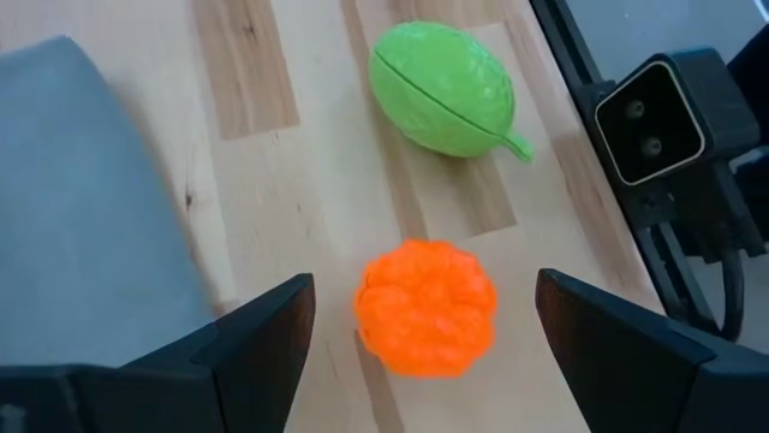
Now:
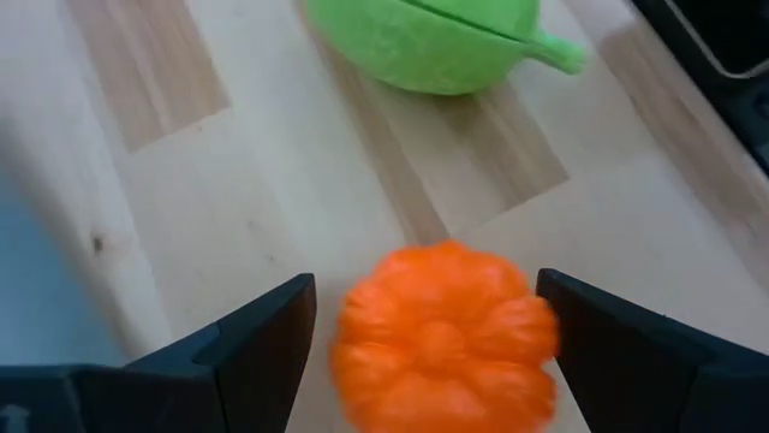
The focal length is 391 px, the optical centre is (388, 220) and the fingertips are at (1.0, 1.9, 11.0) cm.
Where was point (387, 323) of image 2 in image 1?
[399, 281]
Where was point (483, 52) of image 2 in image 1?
[473, 137]
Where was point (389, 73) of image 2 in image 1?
[414, 135]
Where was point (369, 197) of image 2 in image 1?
[383, 208]
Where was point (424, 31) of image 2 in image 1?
[440, 120]
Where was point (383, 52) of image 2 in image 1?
[413, 123]
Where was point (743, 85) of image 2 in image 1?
[634, 190]
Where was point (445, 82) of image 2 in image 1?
[447, 148]
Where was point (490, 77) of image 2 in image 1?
[476, 152]
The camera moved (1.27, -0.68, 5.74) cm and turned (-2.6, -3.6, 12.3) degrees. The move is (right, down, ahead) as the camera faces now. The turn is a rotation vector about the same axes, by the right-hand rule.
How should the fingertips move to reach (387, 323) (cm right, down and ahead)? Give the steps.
Same point in image 1: (399, 281)
Lens distortion: small
With the camera's turn undone = (399, 281) rotated by (2.6, 3.6, -12.3) degrees = (434, 257)
Shift in y = 257 - 323 = -66 px
Pixels from centre = 257 - 220 = 37 px
Depth = (focal length * move down - pixels from centre * move ahead) / shift = (391 * (-0.68) - 37 * 5.74) / (-66) = (-265.88 - 212.38) / (-66) = -478.26 / (-66) = 7.2 cm
Right of the camera = (x - centre x) * depth / focal length = (387 - 388) * 7.2 / 391 = 0.0 cm
Down from the camera = (y - centre y) * depth / focal length = (323 - 220) * 7.2 / 391 = 1.9 cm
Offset = (right, down, depth) - fingertips = (0.0, 1.9, 7.2) - (1.0, 1.9, 11.0) = (-1.0, 0.0, -3.8) cm
Between the fingers? maybe
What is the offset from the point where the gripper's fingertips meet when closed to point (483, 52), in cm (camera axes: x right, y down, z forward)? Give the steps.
Same point in image 1: (473, 137)
Lens distortion: small
With the camera's turn undone = (473, 137) rotated by (2.6, 3.6, -12.3) degrees = (478, 98)
Shift in y = 98 - 52 = 46 px
Pixels from centre = 98 - 220 = -122 px
Depth = (focal length * move down - pixels from centre * move ahead) / shift = (391 * (-0.68) - (-122) * 5.74) / 46 = (-265.88 - (-700.28)) / 46 = 434.4 / 46 = 9.4 cm
Right of the camera = (x - centre x) * depth / focal length = (483 - 388) * 9.4 / 391 = 2.3 cm
Down from the camera = (y - centre y) * depth / focal length = (52 - 220) * 9.4 / 391 = -4.0 cm
Offset = (right, down, depth) - fingertips = (2.3, -4.0, 9.4) - (1.0, 1.9, 11.0) = (1.3, -5.9, -1.6) cm
Between the fingers? no
